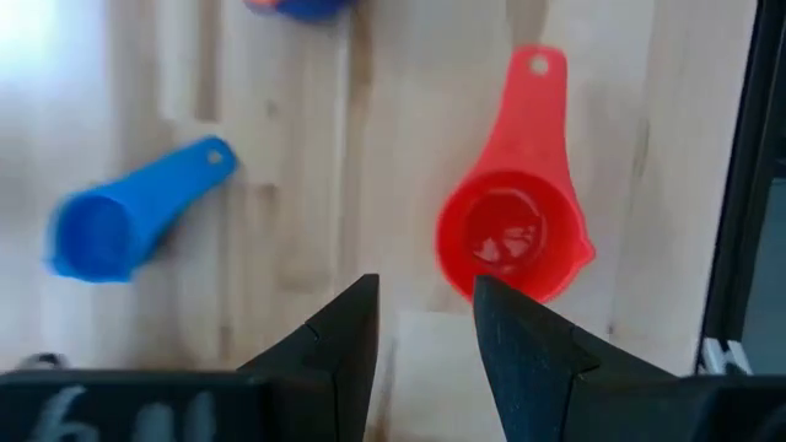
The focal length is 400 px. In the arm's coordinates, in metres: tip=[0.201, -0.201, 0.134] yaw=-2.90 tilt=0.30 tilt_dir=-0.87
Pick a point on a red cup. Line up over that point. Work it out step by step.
Red cup: at (510, 233)
Going straight down, the gripper lands at: (442, 245)
Error right in the image: about 0.040 m
Error up in the image: about 0.003 m
Image right, in the arm's axes = (cos(yaw), sin(yaw)) = (cos(-2.90), sin(-2.90)) = (-0.971, -0.239)
Image up, in the arm's axes = (-sin(yaw), cos(yaw)) = (0.239, -0.971)
Move = error right * image right + error up * image up = 0.040 * (-0.971, -0.239) + 0.003 * (0.239, -0.971) = (-0.038, -0.012) m
Goal = tip + move = (0.201, -0.201) + (-0.038, -0.012) = (0.163, -0.213) m
Length of the move = sqrt((-0.038)^2 + (-0.012)^2) = 0.040 m
Lined up already (within 0.02 m)? 0.040 >= 0.02, so no
